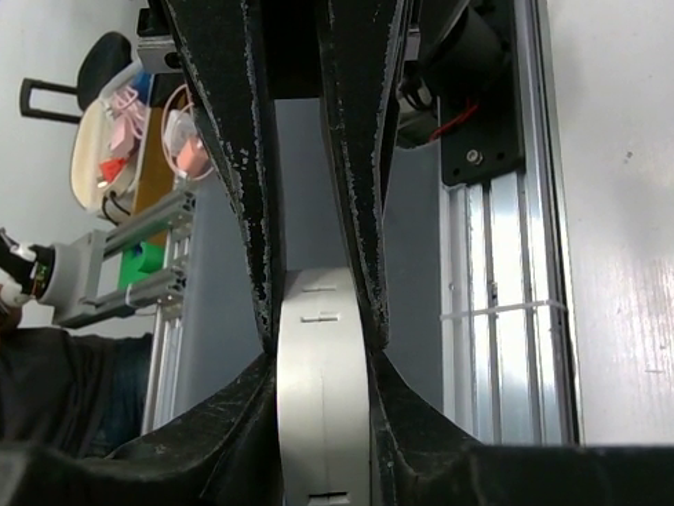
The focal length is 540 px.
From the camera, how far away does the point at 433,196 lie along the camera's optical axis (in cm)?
47.0

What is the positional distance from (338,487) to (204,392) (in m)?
0.587

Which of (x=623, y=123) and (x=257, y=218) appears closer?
(x=257, y=218)

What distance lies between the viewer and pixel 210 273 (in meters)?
0.709

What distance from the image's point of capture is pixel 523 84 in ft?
1.391

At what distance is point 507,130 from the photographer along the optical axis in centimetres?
42.0

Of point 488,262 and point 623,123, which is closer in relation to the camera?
point 623,123

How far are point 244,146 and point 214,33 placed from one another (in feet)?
0.070

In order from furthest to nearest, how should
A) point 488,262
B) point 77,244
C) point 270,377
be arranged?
point 77,244 → point 488,262 → point 270,377

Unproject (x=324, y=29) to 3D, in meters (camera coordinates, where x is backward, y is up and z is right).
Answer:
(-0.104, 0.042, -0.002)

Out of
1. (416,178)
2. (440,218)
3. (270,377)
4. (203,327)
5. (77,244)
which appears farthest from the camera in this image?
(77,244)

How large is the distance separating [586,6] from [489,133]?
11.6 centimetres

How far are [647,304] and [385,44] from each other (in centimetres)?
29.1

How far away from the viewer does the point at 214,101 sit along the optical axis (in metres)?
0.108

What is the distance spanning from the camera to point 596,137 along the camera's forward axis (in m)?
0.378

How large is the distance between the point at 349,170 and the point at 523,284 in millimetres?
305

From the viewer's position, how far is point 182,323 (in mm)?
718

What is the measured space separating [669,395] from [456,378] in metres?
0.144

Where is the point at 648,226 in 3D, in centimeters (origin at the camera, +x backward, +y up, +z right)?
(-33.6, 1.6, 19.5)

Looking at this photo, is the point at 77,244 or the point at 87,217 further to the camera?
the point at 87,217

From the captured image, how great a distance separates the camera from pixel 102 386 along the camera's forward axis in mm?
998

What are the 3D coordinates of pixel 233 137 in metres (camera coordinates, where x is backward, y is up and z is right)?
(-0.110, 0.023, -0.021)

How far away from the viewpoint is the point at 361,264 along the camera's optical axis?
0.119m
